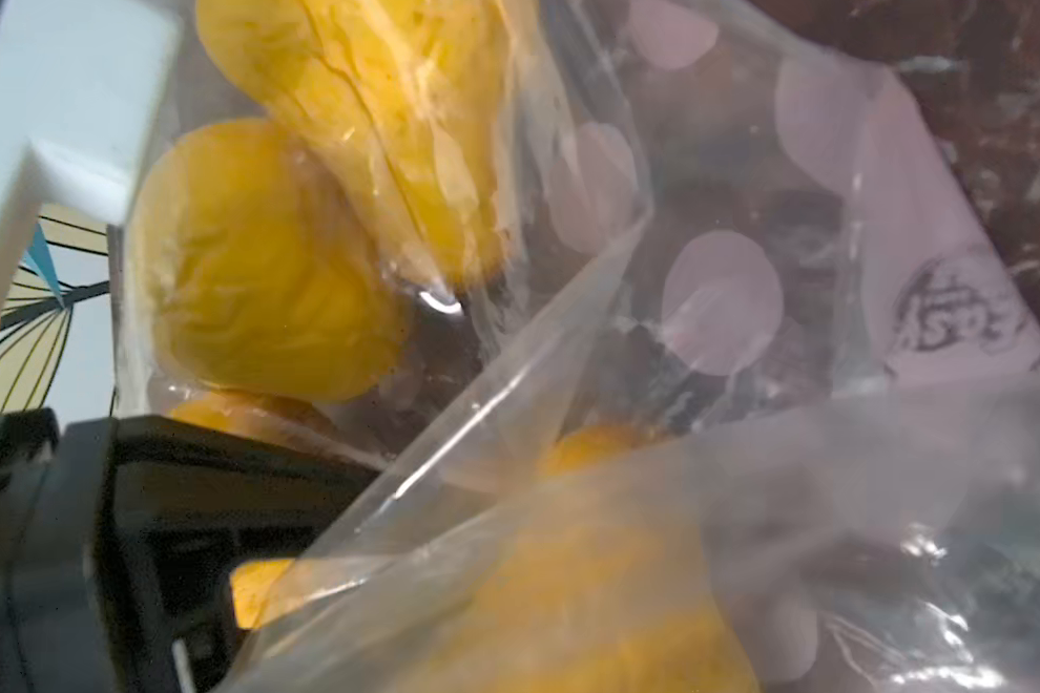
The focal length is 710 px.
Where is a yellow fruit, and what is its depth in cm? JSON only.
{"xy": [273, 309], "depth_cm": 16.1}
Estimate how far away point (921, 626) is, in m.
0.12
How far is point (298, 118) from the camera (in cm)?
15.6
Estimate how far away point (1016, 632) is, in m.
0.11
